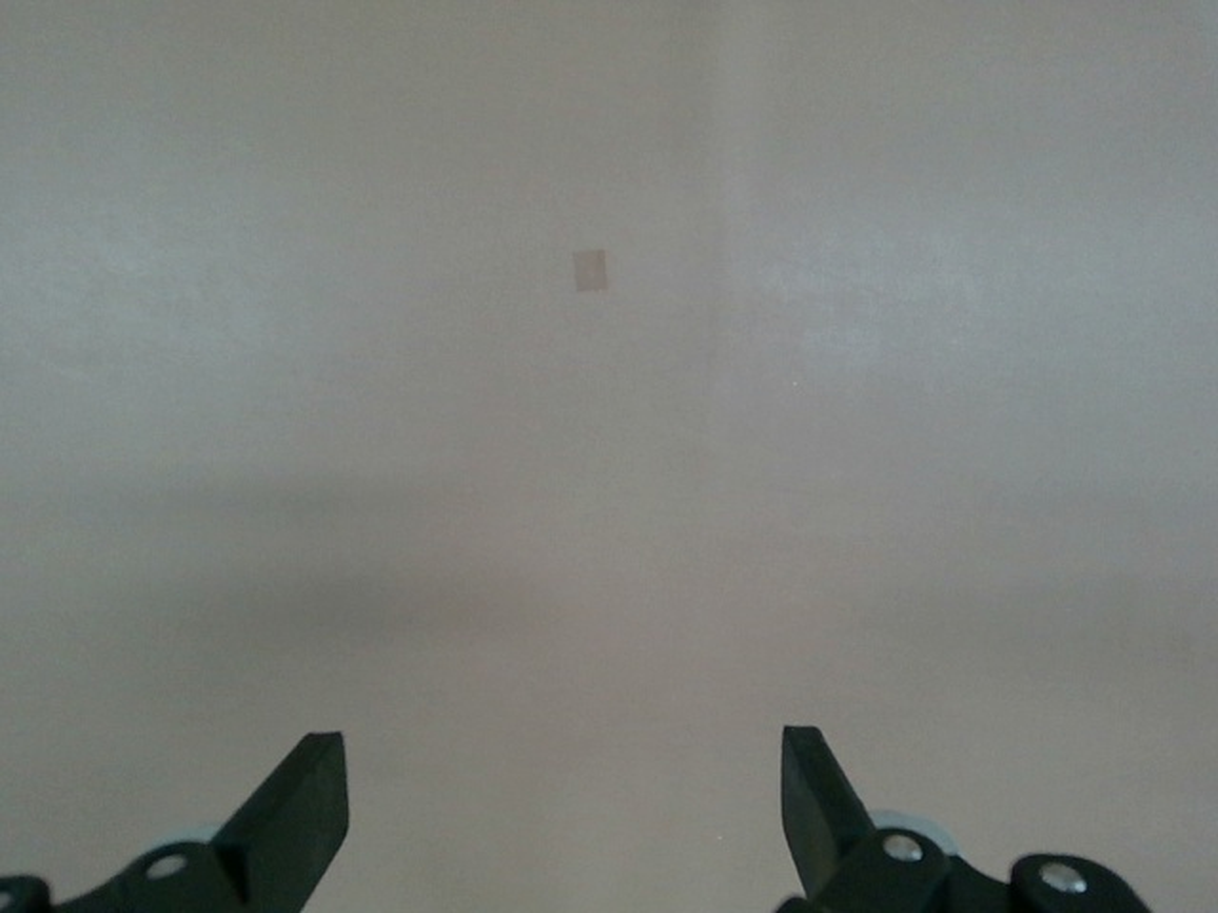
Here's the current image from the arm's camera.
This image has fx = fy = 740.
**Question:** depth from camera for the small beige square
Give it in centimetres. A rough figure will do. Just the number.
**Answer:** 54

